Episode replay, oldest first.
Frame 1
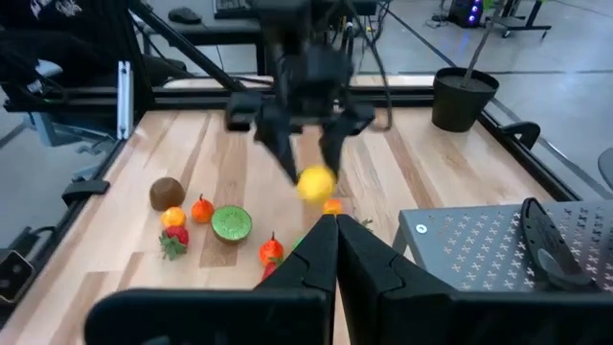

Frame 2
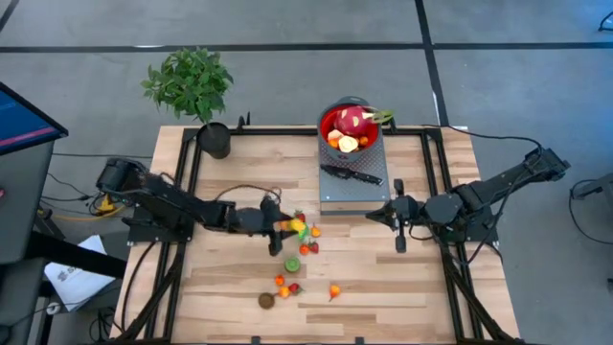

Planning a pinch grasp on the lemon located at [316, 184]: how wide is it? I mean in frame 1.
Approximately 3.9 cm.

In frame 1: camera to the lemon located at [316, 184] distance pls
Approximately 32.6 cm.

